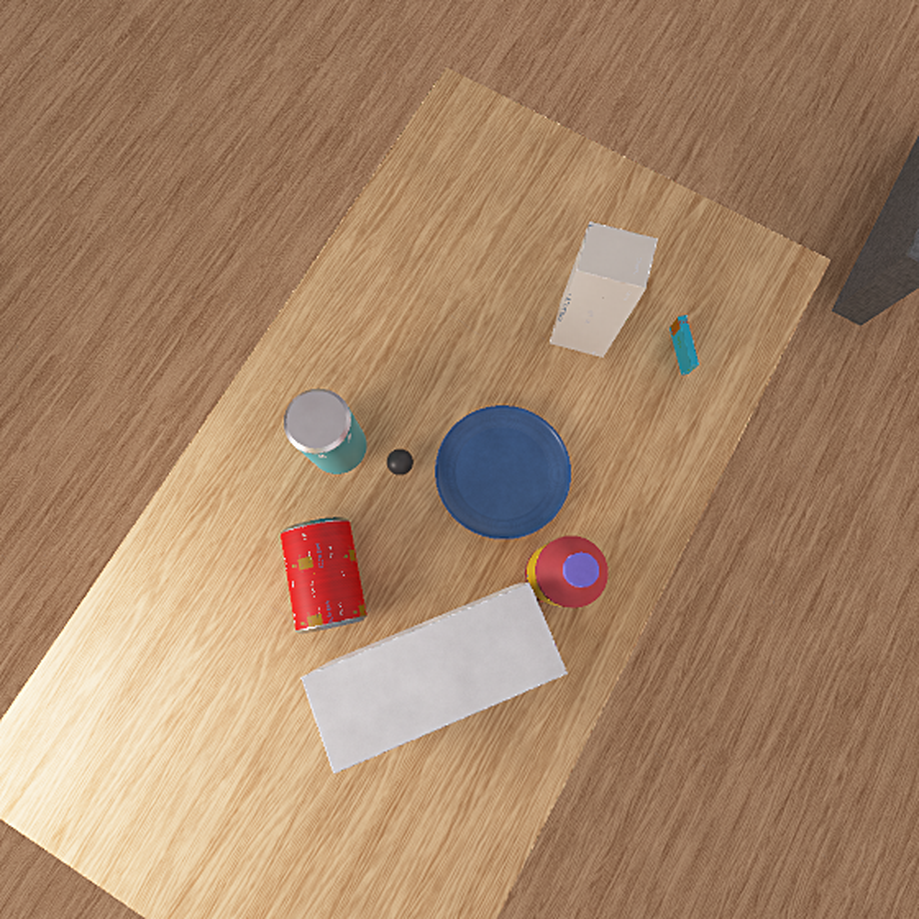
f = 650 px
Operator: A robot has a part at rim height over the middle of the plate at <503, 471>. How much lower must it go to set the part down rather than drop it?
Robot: 9 millimeters.
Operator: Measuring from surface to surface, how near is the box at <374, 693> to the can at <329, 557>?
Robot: 26 millimeters.
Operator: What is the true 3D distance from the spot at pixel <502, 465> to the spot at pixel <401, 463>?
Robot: 118 millimeters.
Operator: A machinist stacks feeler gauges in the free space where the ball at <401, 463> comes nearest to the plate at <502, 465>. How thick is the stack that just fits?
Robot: 25 millimeters.
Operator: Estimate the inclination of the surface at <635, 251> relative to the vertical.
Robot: 90°.
